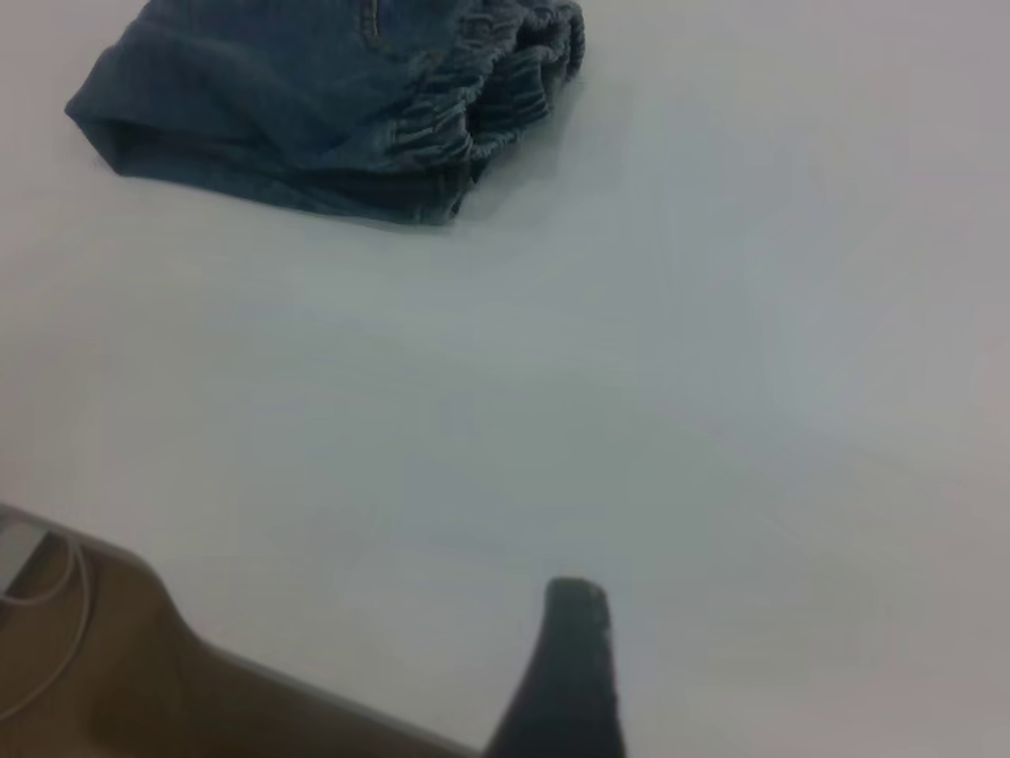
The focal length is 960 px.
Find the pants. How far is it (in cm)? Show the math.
Position in the image: (316, 95)
Edge pixels: (67, 112), (549, 112)
Size in the image = 549 − 67 = 482 px
Real size ≈ 28.0 cm
Distance = focal length × real size / size in the image = 960 × 28.0 / 482 = 55.8 cm
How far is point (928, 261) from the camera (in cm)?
53.2
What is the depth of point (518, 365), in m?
0.497
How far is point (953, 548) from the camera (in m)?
0.440
